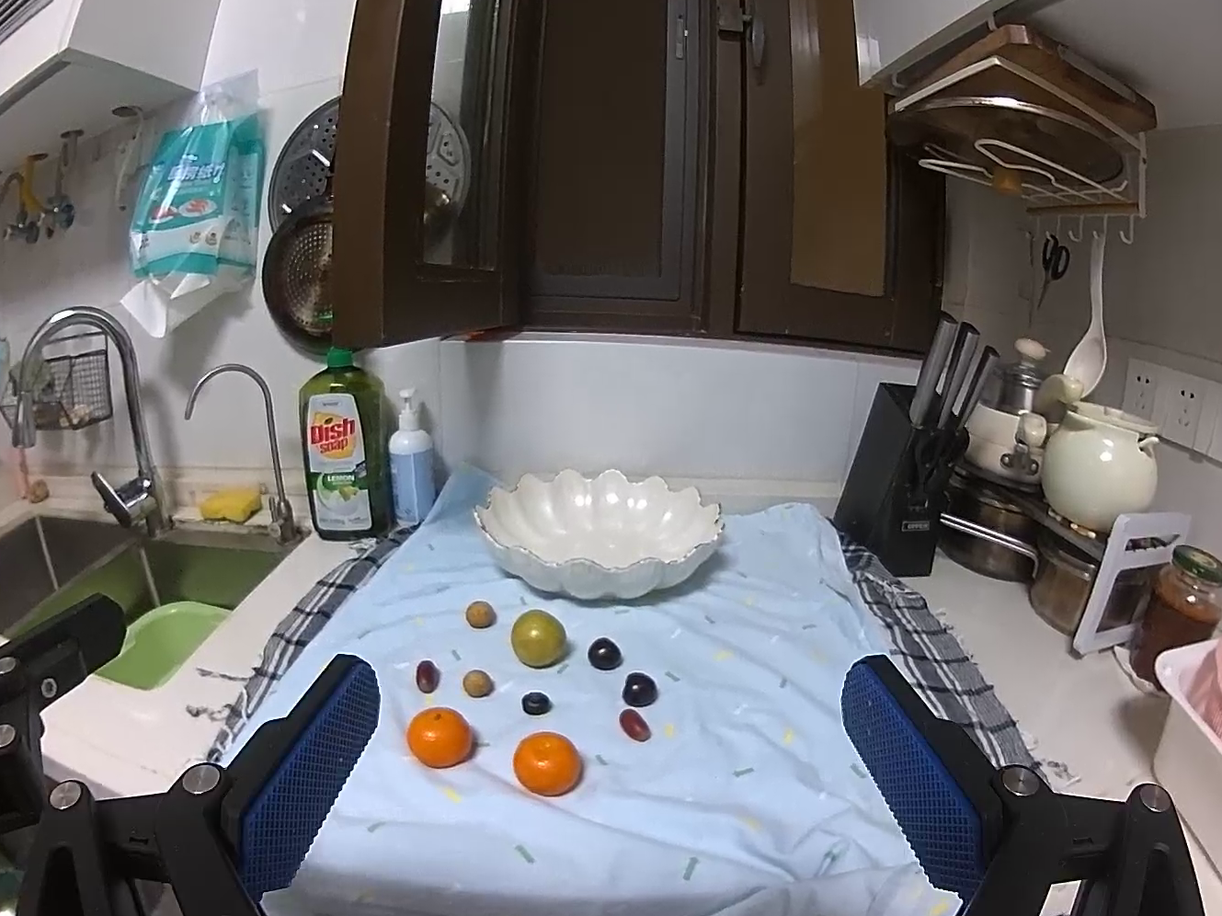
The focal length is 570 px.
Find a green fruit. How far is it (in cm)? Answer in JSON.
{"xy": [538, 637], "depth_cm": 46.2}
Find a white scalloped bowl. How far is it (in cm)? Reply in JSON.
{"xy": [584, 538], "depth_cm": 71.8}
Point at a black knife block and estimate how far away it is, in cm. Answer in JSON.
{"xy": [890, 505], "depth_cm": 63.2}
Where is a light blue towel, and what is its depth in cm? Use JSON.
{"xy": [742, 833], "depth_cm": 29.6}
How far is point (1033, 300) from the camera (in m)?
0.620
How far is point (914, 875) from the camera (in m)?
0.234
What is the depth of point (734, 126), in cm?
69.3
